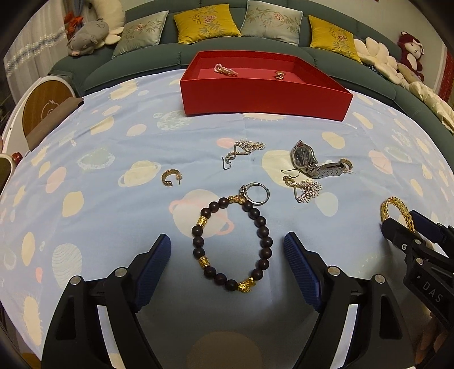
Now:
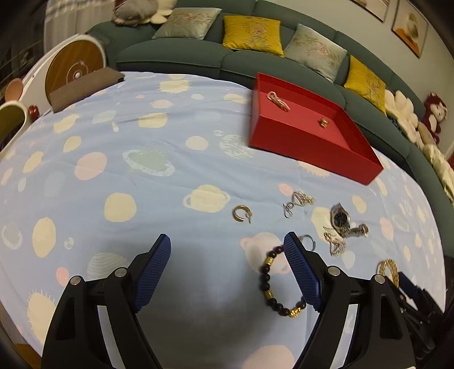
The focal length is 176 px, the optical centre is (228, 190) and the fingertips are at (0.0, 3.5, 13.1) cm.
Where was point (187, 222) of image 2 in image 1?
[120, 199]
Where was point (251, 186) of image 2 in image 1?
[184, 149]
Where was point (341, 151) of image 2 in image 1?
[293, 87]
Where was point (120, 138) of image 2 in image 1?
[76, 149]
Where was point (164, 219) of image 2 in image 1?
[102, 202]
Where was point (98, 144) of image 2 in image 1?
[61, 161]
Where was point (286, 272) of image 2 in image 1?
[226, 233]
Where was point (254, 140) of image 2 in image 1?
[187, 106]
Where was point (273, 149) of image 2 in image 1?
[212, 110]
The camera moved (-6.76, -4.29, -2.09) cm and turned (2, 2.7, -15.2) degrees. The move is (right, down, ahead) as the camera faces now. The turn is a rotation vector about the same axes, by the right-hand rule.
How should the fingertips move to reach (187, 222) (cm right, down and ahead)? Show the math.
Same point in image 1: (120, 199)
Lens distortion: too large to triangulate
Depth ≈ 15.6 cm
Right of the camera = (x - centre x) × depth / focal length = (187 - 228) × 15.6 / 176 = -3.6 cm
Down from the camera = (y - centre y) × depth / focal length = (222 - 190) × 15.6 / 176 = 2.8 cm
From the fingertips = (right, down, depth) - fingertips = (-3.6, 2.8, 15.6) - (0.0, 3.5, 13.1) = (-3.6, -0.7, 2.5) cm
Would closing now pinch that exact spot? no
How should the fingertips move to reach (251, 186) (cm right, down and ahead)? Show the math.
Same point in image 1: (184, 149)
Lens distortion: small
Without the rotation = (184, 149) rotated by (-2, -2.7, 15.2) degrees = (187, 144)
Shift in x = 187 - 251 = -64 px
Pixels from centre = 187 - 228 = -41 px
Depth = (focal length × move right - pixels from centre × move ahead) / shift = (176 × (-6.76) - (-41) × (-2.09)) / (-64) = (-1189.76 - 85.69) / (-64) = -1275.45 / (-64) = 19.9 cm
Right of the camera = (x - centre x) × depth / focal length = (251 - 228) × 19.9 / 176 = 2.6 cm
Down from the camera = (y - centre y) × depth / focal length = (186 - 190) × 19.9 / 176 = -0.5 cm
From the fingertips = (right, down, depth) - fingertips = (2.6, -0.5, 19.9) - (0.0, 3.5, 13.1) = (2.6, -4.0, 6.8) cm
Would closing now pinch that exact spot? no
